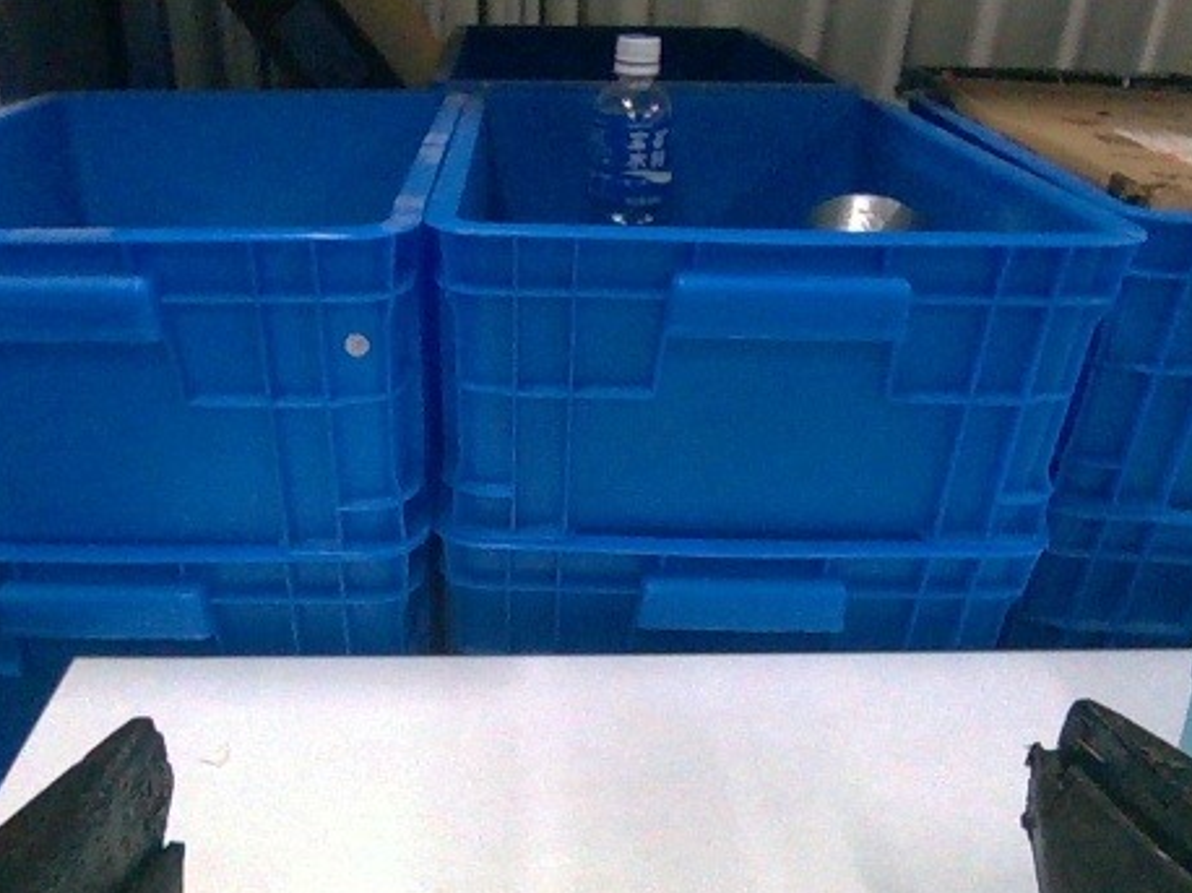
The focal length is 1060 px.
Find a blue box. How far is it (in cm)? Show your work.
Position in the image: (724, 368)
Endpoints: (443, 312), (1104, 312)
Span in pixels = 1104 - 443 = 661 px
True span ~ 29.5 cm
Distance = focal length * true span / span in pixels = 1060 * 29.5 / 661 = 47.3 cm
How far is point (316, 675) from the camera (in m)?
0.512
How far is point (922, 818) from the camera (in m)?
0.434
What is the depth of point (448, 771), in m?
0.456
